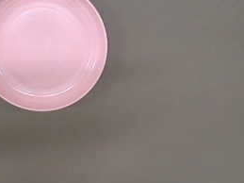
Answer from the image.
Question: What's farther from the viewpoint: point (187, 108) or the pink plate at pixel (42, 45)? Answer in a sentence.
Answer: Between point (187, 108) and the pink plate at pixel (42, 45), the greater distance from the camera belongs to point (187, 108).

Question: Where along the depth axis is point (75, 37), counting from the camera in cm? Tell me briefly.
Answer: The distance between the lens and point (75, 37) is 56.8 cm.

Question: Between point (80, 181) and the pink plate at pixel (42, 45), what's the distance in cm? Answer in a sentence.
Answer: The pink plate at pixel (42, 45) lies at a distance from point (80, 181) of about 25.1 cm.

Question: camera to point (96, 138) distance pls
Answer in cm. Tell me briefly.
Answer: The range from the camera to point (96, 138) is 62.7 cm.

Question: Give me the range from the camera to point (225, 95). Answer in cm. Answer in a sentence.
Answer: In this image, the depth of point (225, 95) is roughly 65.6 cm.

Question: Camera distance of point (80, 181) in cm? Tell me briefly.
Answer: The distance between the lens and point (80, 181) is 64.5 cm.

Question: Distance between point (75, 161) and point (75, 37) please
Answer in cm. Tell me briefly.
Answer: The distance separating point (75, 161) and point (75, 37) is roughly 21.7 cm.

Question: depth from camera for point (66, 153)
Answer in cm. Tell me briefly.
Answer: Looking through the camera, point (66, 153) is about 62.3 cm away.

